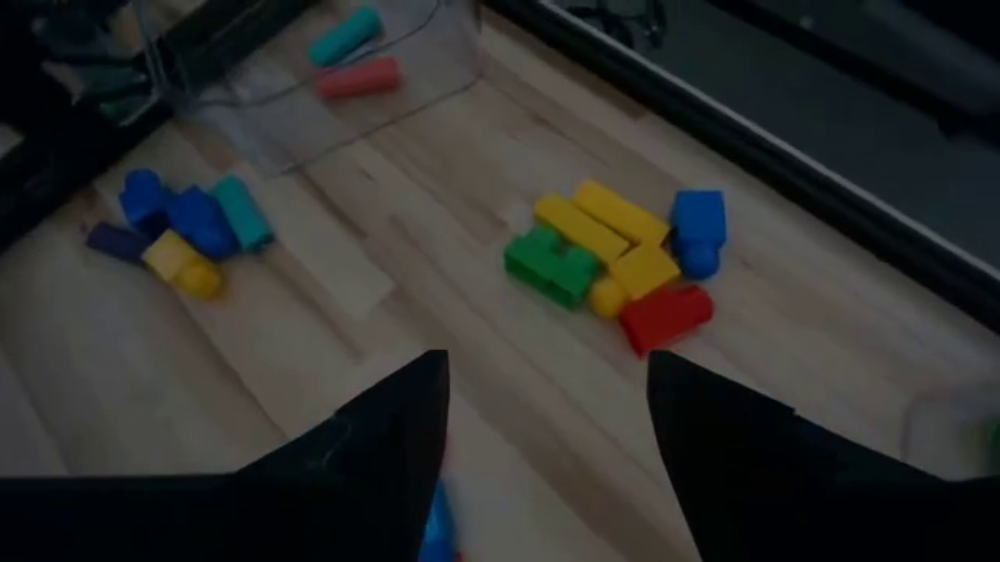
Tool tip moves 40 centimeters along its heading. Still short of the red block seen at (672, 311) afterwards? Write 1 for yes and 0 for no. 0
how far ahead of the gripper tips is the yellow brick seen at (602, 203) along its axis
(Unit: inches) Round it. 11 inches along the approach axis.
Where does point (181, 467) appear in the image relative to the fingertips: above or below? In the image, point (181, 467) is below the fingertips.
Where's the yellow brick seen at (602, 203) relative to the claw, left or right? Easy: right.
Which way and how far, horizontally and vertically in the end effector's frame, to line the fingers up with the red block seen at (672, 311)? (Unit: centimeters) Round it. It's 10 centimeters to the right and 8 centimeters down.
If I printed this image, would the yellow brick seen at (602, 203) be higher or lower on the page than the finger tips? The yellow brick seen at (602, 203) is higher in the image.
